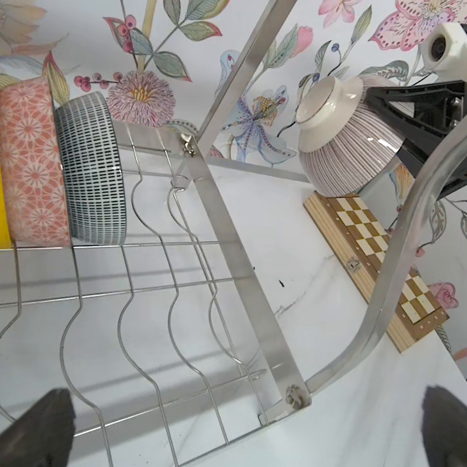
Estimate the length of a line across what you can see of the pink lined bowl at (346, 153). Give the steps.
True span ≈ 7.1 cm
Edge pixels: (298, 147), (384, 123)
Apparent span = √((384 − 298)² + (147 − 123)²) = 89 px
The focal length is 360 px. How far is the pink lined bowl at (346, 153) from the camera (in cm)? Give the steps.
Depth = focal length × true span / apparent span = 360 × 7.1 / 89 = 28.7 cm
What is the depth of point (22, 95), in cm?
22.2
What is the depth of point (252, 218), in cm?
49.4
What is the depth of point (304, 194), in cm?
61.1
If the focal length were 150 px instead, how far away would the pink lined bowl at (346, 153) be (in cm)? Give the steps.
Depth = focal length × true span / apparent span = 150 × 7.1 / 89 = 12.0 cm
